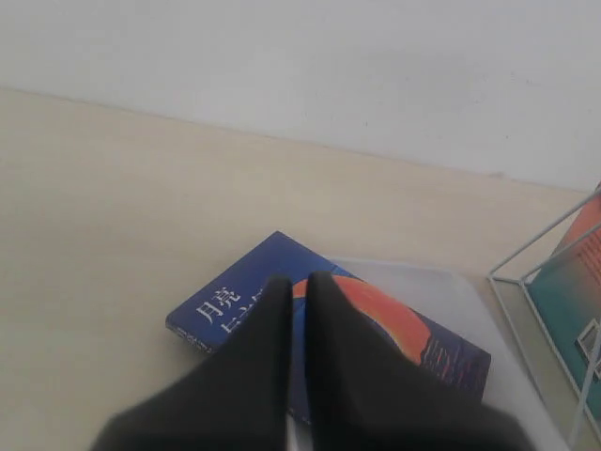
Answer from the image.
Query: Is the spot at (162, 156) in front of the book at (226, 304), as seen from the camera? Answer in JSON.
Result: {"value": false}
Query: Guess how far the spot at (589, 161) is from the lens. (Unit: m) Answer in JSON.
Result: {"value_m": 0.720}
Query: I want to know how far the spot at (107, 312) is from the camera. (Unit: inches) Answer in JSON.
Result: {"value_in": 13.8}
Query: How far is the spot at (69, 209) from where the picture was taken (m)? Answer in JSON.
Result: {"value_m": 0.454}
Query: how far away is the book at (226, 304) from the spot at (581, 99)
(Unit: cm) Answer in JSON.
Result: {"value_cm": 60.5}
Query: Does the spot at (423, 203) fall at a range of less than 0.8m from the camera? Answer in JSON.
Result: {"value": true}
